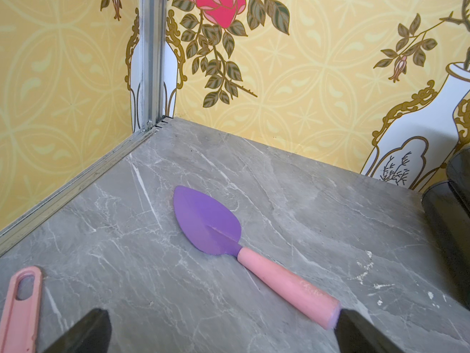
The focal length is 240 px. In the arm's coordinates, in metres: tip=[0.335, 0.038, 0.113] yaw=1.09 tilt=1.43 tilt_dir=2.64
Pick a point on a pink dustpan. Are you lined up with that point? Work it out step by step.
Pink dustpan: pixel (18, 332)
Going straight down, the gripper lands: below the image
Error right in the image ~ -0.130 m
Error up in the image ~ 0.038 m
Image right, in the arm's axes = (cos(yaw), sin(yaw)) = (cos(1.09), sin(1.09)) = (0.462, 0.887)
Image up, in the arm's axes = (-sin(yaw), cos(yaw)) = (-0.887, 0.462)
Move = error right * image right + error up * image up = -0.130 * (0.462, 0.887) + 0.038 * (-0.887, 0.462) = (-0.094, -0.098) m
Goal = tip + move = (0.335, 0.038) + (-0.094, -0.098) = (0.241, -0.060) m
Length of the move = sqrt((-0.094)**2 + (-0.098)**2) = 0.136 m
Lined up (within 0.02 m)? 0.136 >= 0.02, so no
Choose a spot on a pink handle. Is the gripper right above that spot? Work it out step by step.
Pink handle: pixel (288, 287)
Going straight down, the gripper lands: below the image
Error right in the image ~ 0.080 m
Error up in the image ~ 0.082 m
Image right, in the arm's axes = (cos(yaw), sin(yaw)) = (cos(1.09), sin(1.09)) = (0.462, 0.887)
Image up, in the arm's axes = (-sin(yaw), cos(yaw)) = (-0.887, 0.462)
Move = error right * image right + error up * image up = 0.080 * (0.462, 0.887) + 0.082 * (-0.887, 0.462) = (-0.036, 0.109) m
Goal = tip + move = (0.335, 0.038) + (-0.036, 0.109) = (0.299, 0.147) m
Length of the move = sqrt((-0.036)**2 + 0.109**2) = 0.115 m
Lined up (within 0.02 m)? 0.115 >= 0.02, so no
